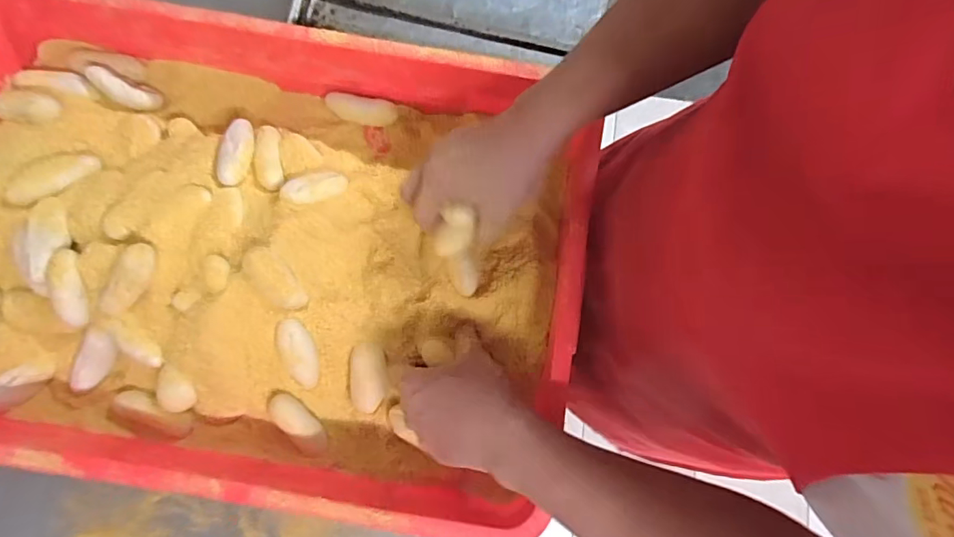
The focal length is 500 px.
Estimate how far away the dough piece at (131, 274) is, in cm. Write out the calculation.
Edges: (144, 242), (112, 315)
Real size ≈ 6.8 cm
Size in the image = √((144 - 112)² + (315 - 242)²) = 80 px
Depth = focal length · real size / size in the image = 500 · 6.8 / 80 = 42.5 cm
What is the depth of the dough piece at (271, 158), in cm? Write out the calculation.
Edges: (265, 125), (271, 191)
Real size ≈ 6.7 cm
Size in the image = √((271 - 265)² + (191 - 125)²) = 66 px
Depth = focal length · real size / size in the image = 500 · 6.7 / 66 = 50.8 cm
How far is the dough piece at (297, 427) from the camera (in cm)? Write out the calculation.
Edges: (270, 396), (325, 450)
Real size ≈ 7.2 cm
Size in the image = √((325 - 270)² + (450 - 396)²) = 77 px
Depth = focal length · real size / size in the image = 500 · 7.2 / 77 = 46.8 cm
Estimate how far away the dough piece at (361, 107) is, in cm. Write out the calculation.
Edges: (325, 104), (398, 116)
Real size ≈ 8.1 cm
Size in the image = √((398 - 325)² + (116 - 104)²) = 74 px
Depth = focal length · real size / size in the image = 500 · 8.1 / 74 = 54.7 cm
